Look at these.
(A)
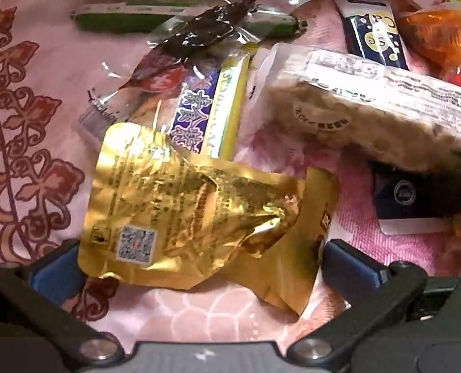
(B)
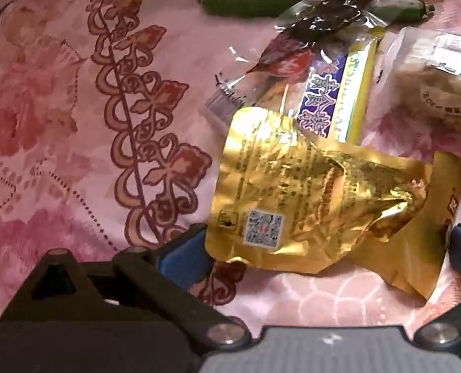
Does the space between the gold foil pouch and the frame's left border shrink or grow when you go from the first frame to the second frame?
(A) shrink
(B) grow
B
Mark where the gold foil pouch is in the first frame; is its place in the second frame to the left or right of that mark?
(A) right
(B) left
A
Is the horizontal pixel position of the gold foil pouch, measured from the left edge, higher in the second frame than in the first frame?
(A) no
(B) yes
B
